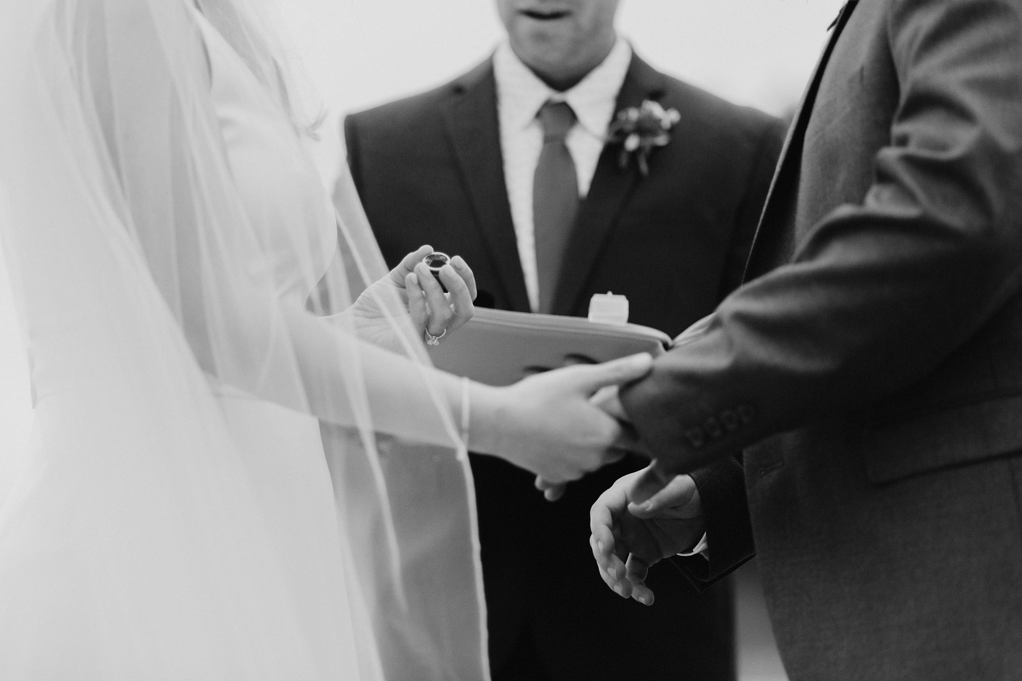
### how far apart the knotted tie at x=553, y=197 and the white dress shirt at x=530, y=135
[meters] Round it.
0.1 m

